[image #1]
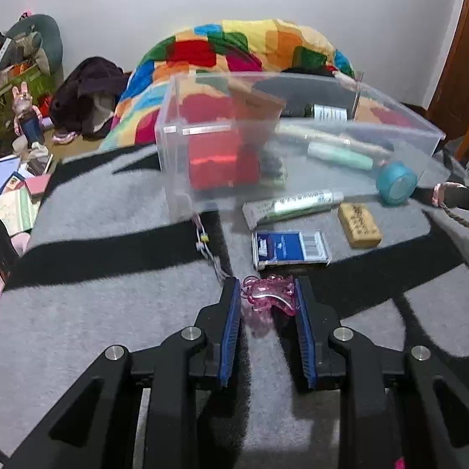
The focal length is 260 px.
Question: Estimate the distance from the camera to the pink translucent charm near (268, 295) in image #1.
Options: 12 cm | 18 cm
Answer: 12 cm

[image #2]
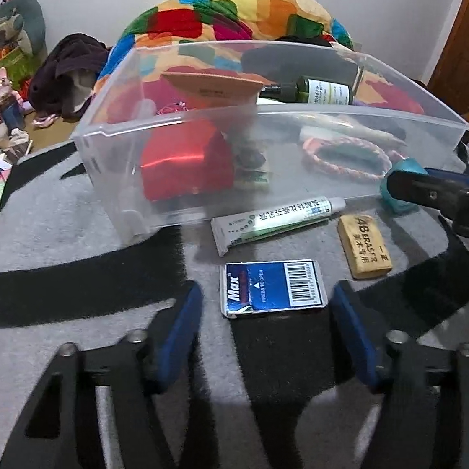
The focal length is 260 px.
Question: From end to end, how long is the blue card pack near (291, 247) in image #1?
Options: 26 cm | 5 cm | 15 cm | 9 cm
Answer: 5 cm

